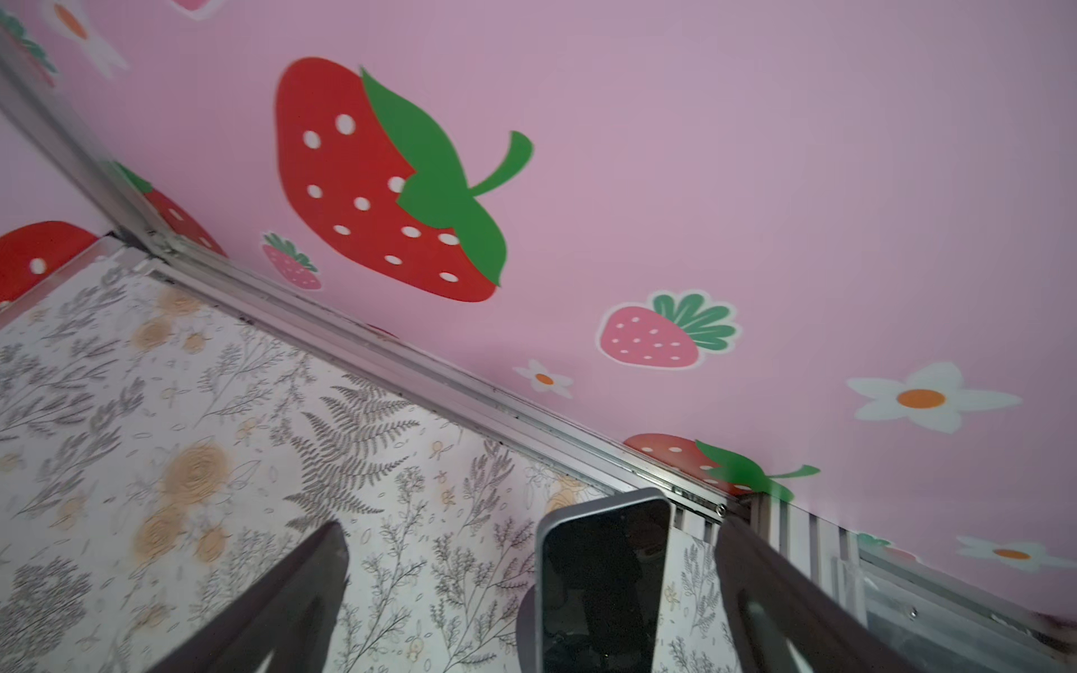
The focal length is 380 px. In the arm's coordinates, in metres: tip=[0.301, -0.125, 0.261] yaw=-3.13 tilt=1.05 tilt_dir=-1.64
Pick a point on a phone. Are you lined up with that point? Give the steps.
Phone: pixel (600, 540)
Spot straight below the gripper: (490, 581)
Gap right in the picture ~ 0.045 m
Gap up in the picture ~ 0.011 m
Picture right, in the arm's axes = (cos(yaw), sin(yaw)) = (cos(-3.13), sin(-3.13)) = (-1.000, -0.012)
Picture up, in the arm's axes = (-sin(yaw), cos(yaw)) = (0.012, -1.000)
Move = gap right * picture right + gap up * picture up = 0.045 * (-1.000, -0.012) + 0.011 * (0.012, -1.000) = (-0.045, -0.012) m
Goal = tip + move = (0.301, -0.125) + (-0.045, -0.012) = (0.256, -0.137) m
Distance to move = sqrt((-0.045)**2 + (-0.012)**2) = 0.047 m
Lined up (within 0.02 m)? 0.047 >= 0.02, so no
